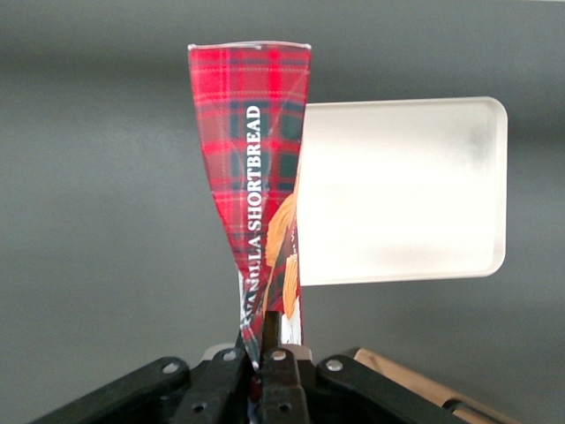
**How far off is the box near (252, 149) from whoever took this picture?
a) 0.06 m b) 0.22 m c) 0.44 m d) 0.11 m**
d

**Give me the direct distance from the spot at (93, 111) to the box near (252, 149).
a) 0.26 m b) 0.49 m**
b

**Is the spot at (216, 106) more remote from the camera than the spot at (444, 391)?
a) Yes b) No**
b

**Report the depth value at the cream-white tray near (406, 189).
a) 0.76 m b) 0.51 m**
b

